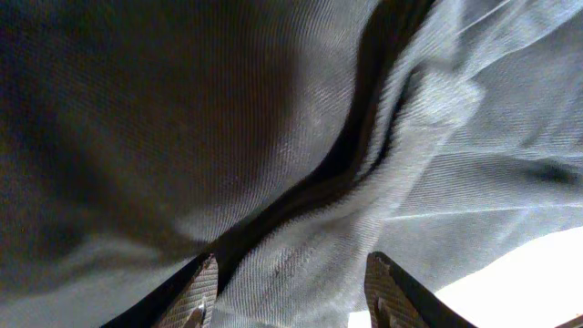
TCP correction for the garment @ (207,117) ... Left: 2 cm, then up: 5 cm
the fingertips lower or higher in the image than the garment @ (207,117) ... Lower
